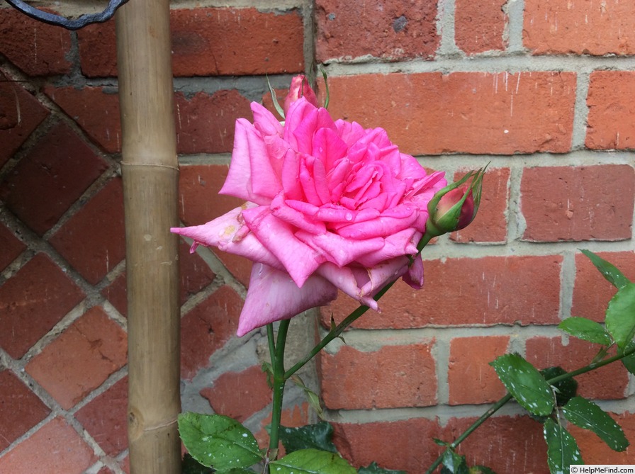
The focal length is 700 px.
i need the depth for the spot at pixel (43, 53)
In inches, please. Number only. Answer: 20.7
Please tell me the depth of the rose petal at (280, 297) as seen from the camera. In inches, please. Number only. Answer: 12.6
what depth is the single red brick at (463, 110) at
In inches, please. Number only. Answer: 20.2
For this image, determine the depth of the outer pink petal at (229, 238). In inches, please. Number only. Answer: 12.5
